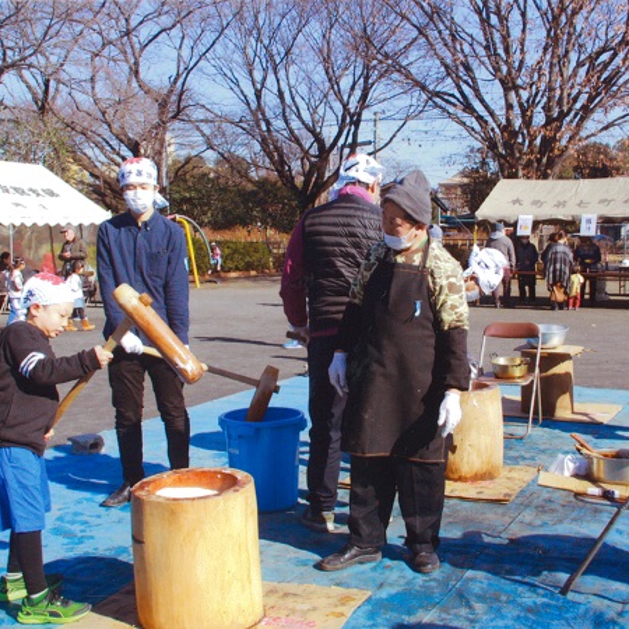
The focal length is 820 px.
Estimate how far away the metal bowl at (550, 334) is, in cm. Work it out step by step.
Endpoints: (527, 339), (564, 343)
Real span ≈ 31.5 cm
Span in the image = sqrt((564 - 527)^2 + (343 - 339)^2) = 37 px
Depth = focal length * real span / span in the image = 820 * 31.5 / 37 = 698.1 cm
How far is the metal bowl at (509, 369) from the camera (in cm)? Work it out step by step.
Endpoints: (492, 367), (528, 367)
Real span ≈ 28.7 cm
Span in the image = 528 - 492 = 36 px
Depth = focal length * real span / span in the image = 820 * 28.7 / 36 = 653.7 cm
